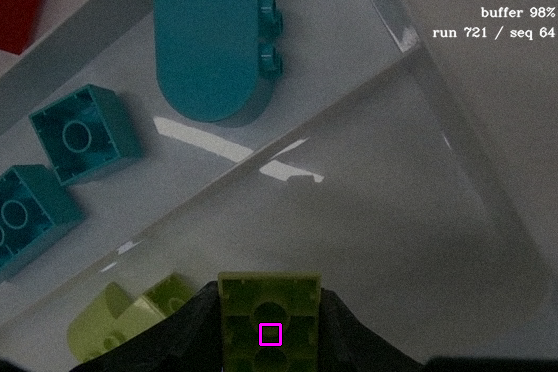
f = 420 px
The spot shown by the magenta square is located 2.2 cm from the end effector's fingertips.
